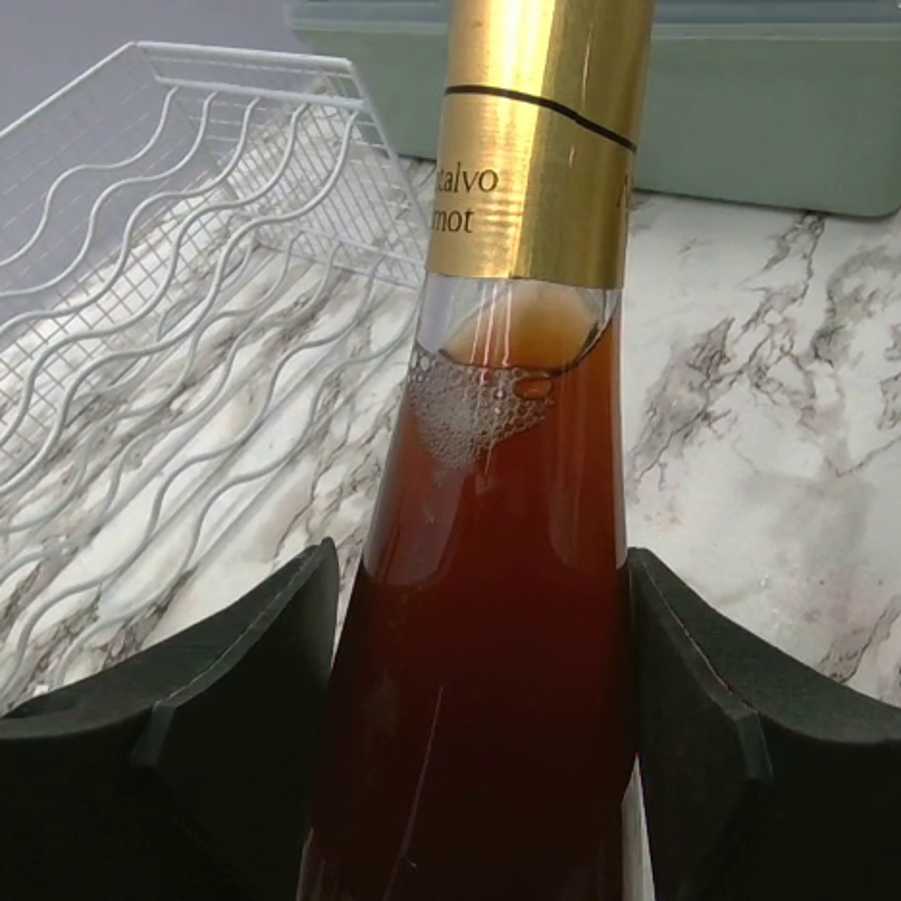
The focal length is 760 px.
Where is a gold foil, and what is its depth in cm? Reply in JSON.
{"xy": [540, 124], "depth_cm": 9.7}
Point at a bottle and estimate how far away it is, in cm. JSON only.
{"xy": [480, 749], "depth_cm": 10.5}
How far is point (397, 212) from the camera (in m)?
0.54
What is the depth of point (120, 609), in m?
0.39
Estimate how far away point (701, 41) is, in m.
0.36
